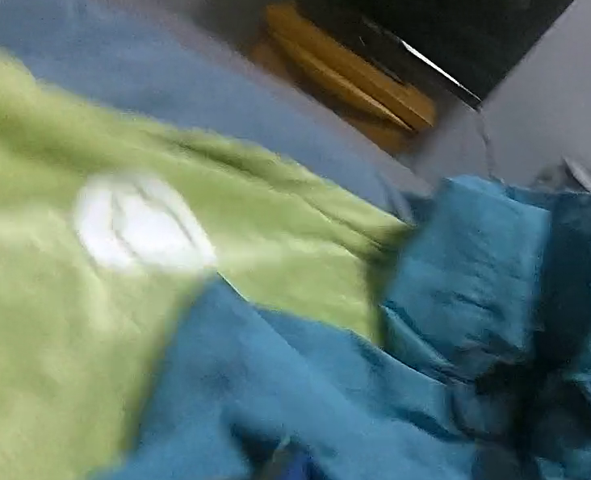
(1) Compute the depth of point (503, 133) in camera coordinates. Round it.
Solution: about 169 cm
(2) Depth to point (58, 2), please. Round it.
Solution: about 55 cm
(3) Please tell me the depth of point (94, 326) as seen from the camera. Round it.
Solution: about 33 cm
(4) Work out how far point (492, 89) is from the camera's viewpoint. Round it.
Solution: about 156 cm
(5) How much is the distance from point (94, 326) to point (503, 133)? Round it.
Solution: about 158 cm
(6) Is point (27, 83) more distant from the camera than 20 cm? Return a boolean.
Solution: true
